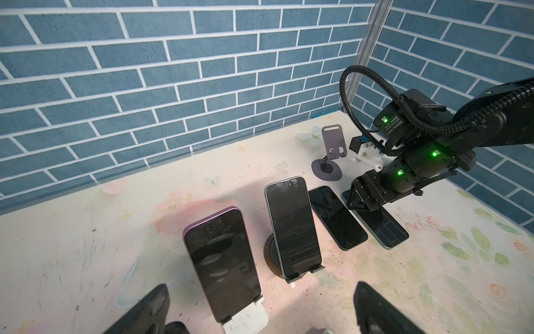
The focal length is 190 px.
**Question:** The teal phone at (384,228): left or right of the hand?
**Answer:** Confirmed: right.

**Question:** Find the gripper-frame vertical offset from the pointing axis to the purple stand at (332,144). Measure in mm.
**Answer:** Go 51 millimetres down.

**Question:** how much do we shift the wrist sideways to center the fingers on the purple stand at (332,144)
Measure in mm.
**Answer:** Around 177 millimetres to the right.

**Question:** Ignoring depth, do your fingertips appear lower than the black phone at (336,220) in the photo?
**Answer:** Yes.

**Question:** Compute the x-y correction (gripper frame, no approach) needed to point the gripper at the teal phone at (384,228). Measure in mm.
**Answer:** Move 270 millimetres to the right and 186 millimetres down.

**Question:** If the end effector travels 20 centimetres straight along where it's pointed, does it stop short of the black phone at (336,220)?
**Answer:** Yes.

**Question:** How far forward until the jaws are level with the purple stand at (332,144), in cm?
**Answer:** Around 38.8 centimetres to go.

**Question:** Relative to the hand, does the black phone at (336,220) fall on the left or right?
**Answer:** I'd say right.

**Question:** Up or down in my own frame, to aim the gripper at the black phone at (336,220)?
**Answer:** Go down.

